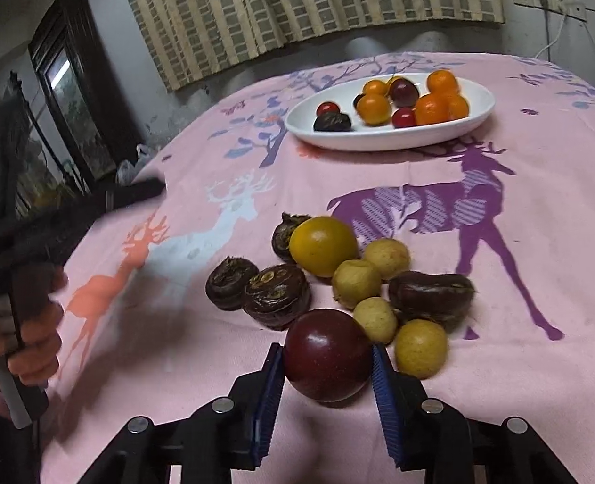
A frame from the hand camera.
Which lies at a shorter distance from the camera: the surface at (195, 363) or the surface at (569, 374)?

surface at (569, 374)

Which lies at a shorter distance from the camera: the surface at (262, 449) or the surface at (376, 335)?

surface at (262, 449)

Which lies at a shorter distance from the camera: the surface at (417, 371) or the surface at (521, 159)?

surface at (417, 371)

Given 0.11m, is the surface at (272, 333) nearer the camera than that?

No

